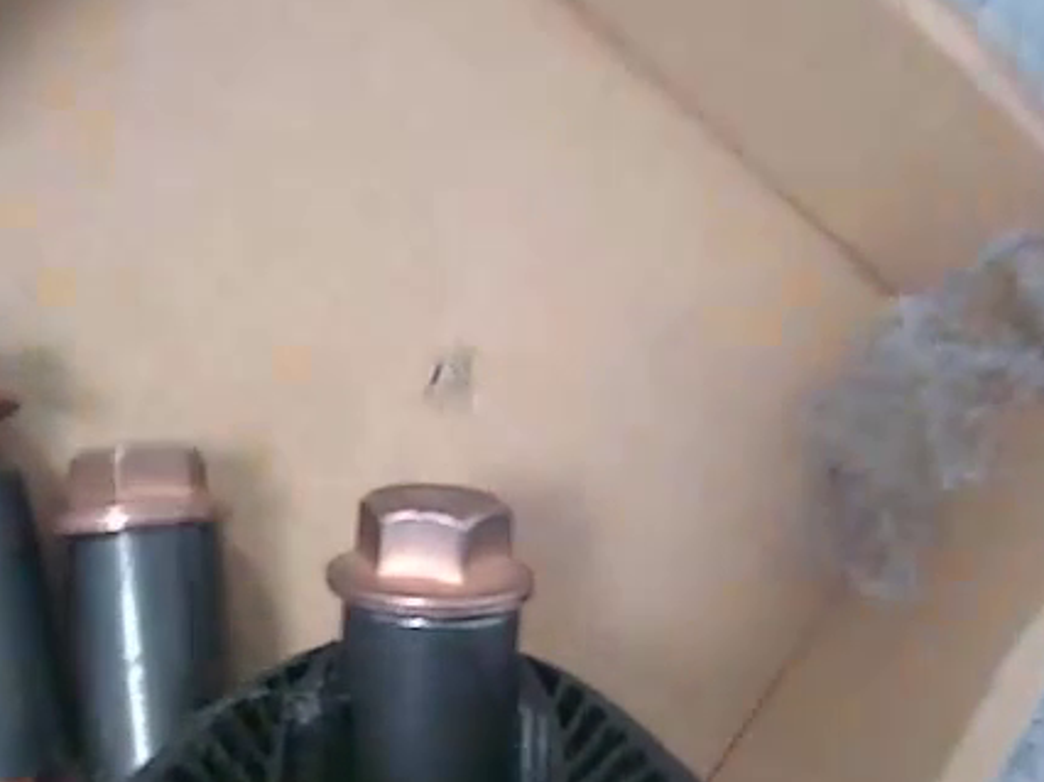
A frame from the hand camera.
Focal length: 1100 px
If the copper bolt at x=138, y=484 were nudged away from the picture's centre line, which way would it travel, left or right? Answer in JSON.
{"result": "left"}
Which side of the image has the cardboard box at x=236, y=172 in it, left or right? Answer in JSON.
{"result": "left"}
